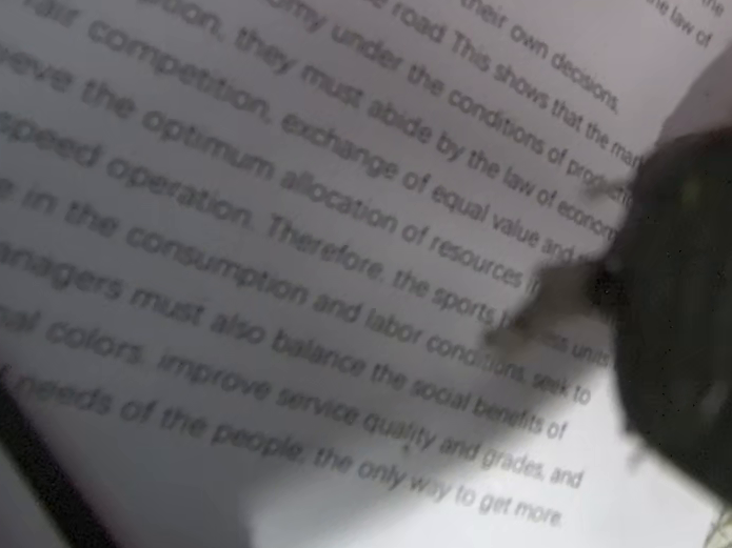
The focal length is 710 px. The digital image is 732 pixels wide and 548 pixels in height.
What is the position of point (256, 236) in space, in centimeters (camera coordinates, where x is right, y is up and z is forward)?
(-1.3, 0.5, 10.3)

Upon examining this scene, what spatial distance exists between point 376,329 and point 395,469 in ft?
0.067

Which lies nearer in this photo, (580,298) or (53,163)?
(53,163)

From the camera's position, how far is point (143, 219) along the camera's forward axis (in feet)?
0.327

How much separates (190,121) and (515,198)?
46mm

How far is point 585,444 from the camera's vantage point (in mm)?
121

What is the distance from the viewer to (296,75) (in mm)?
101

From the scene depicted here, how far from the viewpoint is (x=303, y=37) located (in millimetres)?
100

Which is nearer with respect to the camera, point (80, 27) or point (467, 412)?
point (80, 27)

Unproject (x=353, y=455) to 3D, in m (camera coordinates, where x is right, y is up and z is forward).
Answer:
(0.000, -0.024, 0.112)

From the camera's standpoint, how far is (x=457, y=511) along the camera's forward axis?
11.7cm

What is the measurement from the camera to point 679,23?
112 mm

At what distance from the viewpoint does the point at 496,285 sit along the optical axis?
11.2 centimetres

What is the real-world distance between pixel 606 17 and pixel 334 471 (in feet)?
0.255

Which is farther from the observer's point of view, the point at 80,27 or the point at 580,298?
the point at 580,298

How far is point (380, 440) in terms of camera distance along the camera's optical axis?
0.368ft

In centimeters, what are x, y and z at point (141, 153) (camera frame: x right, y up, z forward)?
(-2.5, 1.4, 9.8)

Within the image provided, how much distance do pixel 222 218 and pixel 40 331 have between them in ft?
0.073

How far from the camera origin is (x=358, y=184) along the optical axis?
105mm

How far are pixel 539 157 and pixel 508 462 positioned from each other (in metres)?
0.047
